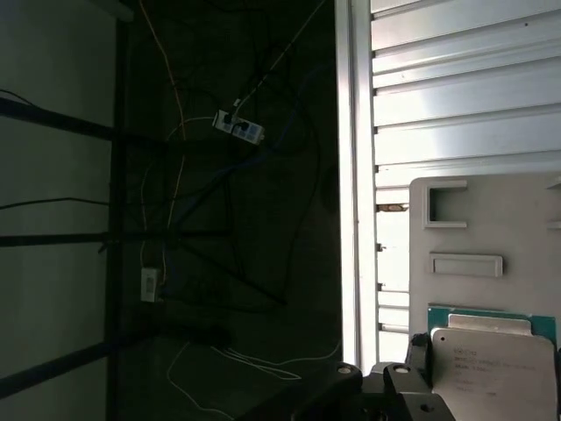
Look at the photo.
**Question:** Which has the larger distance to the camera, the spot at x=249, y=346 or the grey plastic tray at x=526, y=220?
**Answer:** the spot at x=249, y=346

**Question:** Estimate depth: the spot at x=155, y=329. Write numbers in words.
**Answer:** one hundred thirty-nine centimetres

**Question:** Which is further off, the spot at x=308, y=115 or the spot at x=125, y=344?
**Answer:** the spot at x=125, y=344

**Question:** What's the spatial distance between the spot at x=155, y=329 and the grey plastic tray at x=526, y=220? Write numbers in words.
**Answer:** one hundred thirty-nine centimetres

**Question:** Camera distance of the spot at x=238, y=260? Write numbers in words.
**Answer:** one hundred twenty-six centimetres

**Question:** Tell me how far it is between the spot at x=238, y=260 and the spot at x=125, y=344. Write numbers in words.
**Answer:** sixty-five centimetres

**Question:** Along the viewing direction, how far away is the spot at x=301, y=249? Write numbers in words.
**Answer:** one hundred seventeen centimetres

